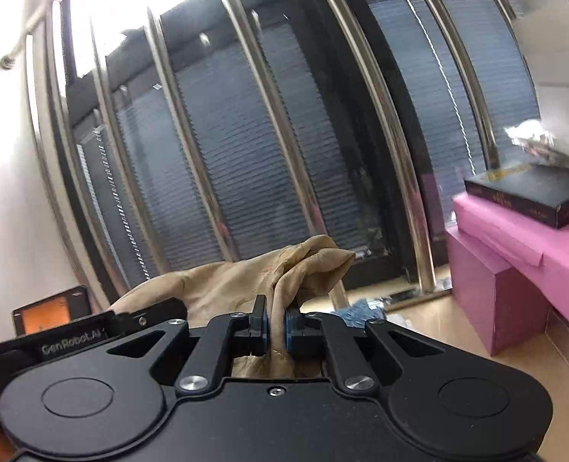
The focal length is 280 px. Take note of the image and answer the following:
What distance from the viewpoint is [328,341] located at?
0.075m

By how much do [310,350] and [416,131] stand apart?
1.295 feet

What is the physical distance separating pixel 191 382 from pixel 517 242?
0.233 m

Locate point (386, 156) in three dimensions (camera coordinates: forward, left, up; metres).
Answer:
(0.373, -0.145, 0.105)

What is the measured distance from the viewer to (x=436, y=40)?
1.104 feet

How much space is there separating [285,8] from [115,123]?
0.347 metres

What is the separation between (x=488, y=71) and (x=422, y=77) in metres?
0.112

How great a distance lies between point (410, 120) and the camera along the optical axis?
37.4cm

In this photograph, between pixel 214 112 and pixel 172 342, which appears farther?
pixel 214 112

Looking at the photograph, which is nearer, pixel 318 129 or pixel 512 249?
pixel 512 249

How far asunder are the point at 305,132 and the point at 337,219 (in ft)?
0.486

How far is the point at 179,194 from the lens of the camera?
495mm

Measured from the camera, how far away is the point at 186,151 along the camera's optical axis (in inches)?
14.81

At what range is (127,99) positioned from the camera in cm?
46.4

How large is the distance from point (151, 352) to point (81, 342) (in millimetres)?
91

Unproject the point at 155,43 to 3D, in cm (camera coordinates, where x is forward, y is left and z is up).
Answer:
(33.1, 19.6, 29.1)

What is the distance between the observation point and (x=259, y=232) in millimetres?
480

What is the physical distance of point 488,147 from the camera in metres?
0.297

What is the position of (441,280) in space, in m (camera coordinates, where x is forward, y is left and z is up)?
(0.363, -0.230, -0.072)

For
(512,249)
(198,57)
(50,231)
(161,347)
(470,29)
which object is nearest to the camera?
(161,347)

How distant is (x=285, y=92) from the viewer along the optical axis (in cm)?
41.7

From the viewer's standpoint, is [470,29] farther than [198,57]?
No

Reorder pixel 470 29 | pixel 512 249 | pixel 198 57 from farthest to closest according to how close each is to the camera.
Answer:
1. pixel 198 57
2. pixel 470 29
3. pixel 512 249
